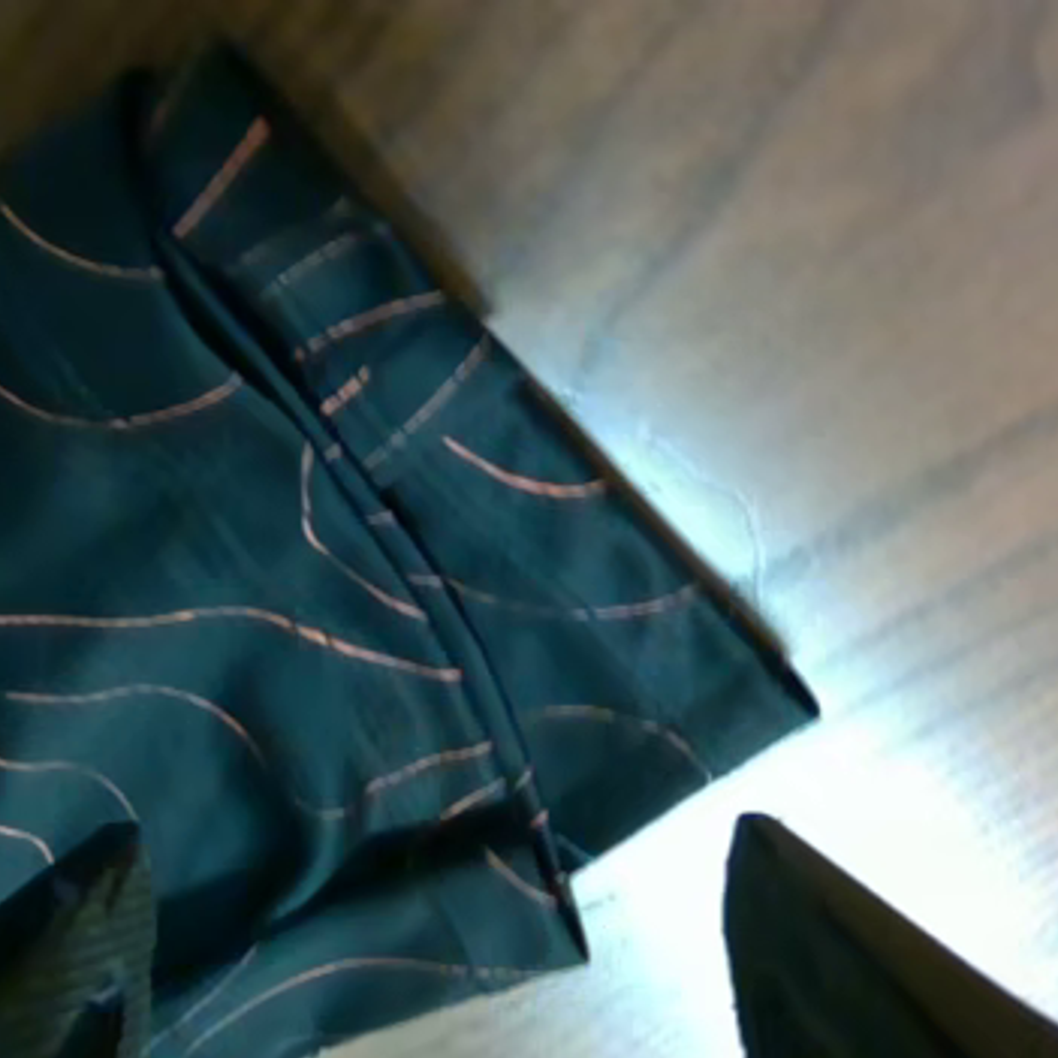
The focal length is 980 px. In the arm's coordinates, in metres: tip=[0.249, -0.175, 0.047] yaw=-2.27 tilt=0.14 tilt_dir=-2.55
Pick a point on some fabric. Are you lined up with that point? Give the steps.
Fabric: pixel (134, 538)
Going straight down, the gripper lands at: (377, 588)
Error right in the picture ≈ -0.035 m
Error up in the picture ≈ 0.011 m
Picture right, in the arm's axes = (cos(yaw), sin(yaw)) = (cos(-2.27), sin(-2.27)) = (-0.644, -0.765)
Picture up, in the arm's axes = (-sin(yaw), cos(yaw)) = (0.765, -0.644)
Move = error right * picture right + error up * picture up = -0.035 * (-0.644, -0.765) + 0.011 * (0.765, -0.644) = (0.031, 0.020) m
New position = tip + move = (0.249, -0.175) + (0.031, 0.020) = (0.280, -0.155) m
Length of the move = sqrt(0.031^2 + 0.020^2) = 0.037 m
Lined up (within 0.02 m)? 0.037 >= 0.02, so no
